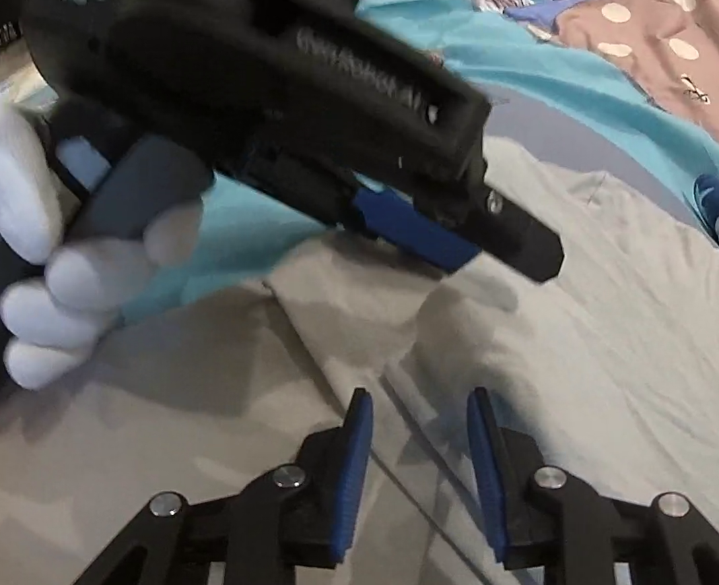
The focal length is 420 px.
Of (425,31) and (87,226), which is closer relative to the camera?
(87,226)

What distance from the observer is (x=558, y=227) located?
0.630ft

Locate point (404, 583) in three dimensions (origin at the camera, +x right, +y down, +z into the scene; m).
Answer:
(0.010, 0.085, 0.099)

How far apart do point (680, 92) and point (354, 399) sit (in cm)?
69.5

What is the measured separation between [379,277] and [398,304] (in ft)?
0.05

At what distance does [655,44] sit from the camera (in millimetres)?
551

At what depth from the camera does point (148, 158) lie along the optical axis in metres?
0.10

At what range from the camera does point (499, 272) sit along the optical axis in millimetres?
166

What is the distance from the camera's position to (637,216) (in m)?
0.20

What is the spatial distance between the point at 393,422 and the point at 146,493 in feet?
0.29

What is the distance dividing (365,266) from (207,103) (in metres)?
0.10

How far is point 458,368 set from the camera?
13.7 cm

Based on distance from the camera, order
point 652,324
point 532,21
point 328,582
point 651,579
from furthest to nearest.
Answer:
point 532,21
point 652,324
point 328,582
point 651,579

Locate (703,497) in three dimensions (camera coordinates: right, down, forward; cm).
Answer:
(13.5, 8.5, 10.8)

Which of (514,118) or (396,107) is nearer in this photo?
(396,107)

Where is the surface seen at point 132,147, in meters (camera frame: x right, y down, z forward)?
(-0.062, -0.038, 0.095)

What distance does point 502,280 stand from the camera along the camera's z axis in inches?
6.42

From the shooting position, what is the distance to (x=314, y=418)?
13.1 cm

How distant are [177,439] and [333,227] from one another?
106 mm

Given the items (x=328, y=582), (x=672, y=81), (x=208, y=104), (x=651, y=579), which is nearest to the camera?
(x=651, y=579)

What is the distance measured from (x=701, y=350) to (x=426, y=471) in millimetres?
153

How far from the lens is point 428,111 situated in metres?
0.07

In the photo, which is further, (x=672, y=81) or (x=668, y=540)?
(x=672, y=81)
